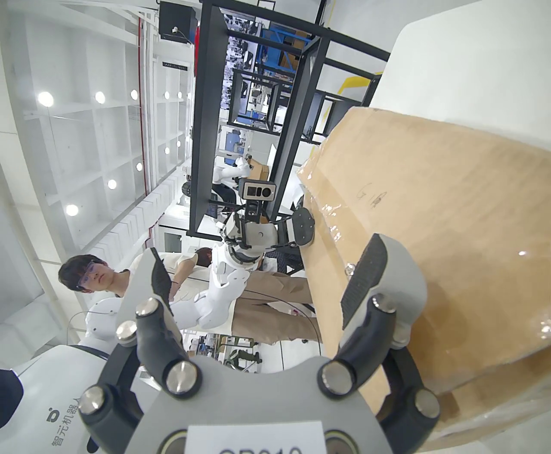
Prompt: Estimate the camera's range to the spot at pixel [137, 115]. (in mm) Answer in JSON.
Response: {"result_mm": 4683}

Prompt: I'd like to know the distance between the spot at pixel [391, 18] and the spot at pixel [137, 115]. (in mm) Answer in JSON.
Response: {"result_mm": 5232}

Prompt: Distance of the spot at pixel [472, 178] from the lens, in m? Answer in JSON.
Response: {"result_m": 0.111}

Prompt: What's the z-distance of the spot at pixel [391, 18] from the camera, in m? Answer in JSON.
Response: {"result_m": 1.439}

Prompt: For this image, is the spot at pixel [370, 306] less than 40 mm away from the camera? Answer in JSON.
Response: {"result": false}

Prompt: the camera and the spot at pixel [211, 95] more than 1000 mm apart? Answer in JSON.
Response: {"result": false}

